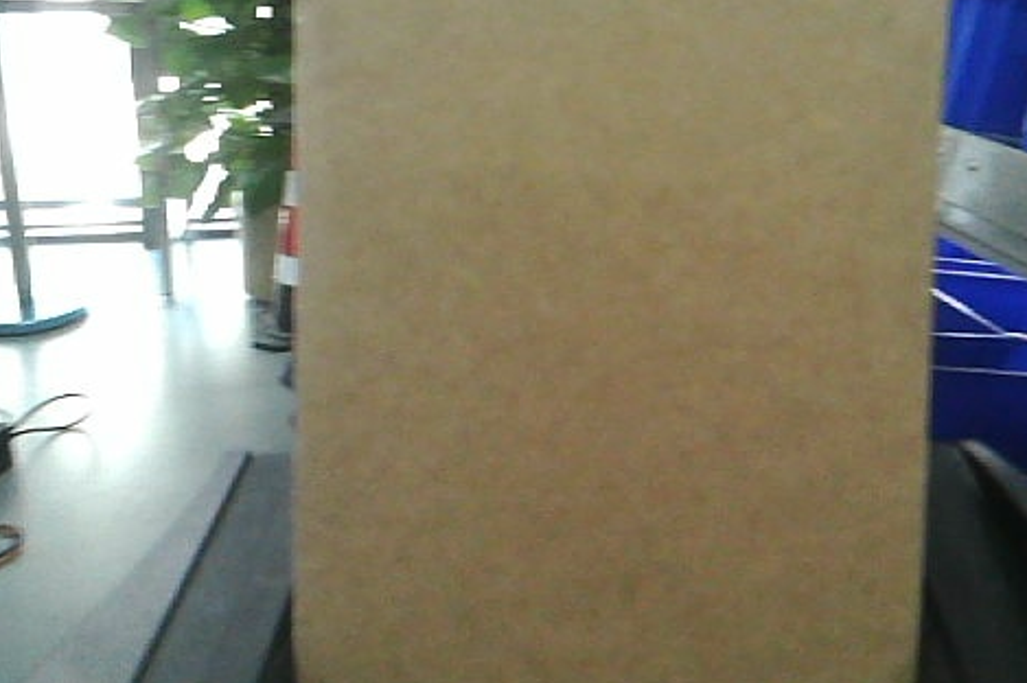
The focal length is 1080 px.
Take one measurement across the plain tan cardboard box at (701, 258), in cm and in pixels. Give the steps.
True size ≈ 5.3 cm
Edge pixels: (305, 258), (929, 258)
Size in the image = 929 - 305 = 624 px
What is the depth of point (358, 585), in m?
0.083
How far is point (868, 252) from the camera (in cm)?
8.3
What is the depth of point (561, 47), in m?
0.109
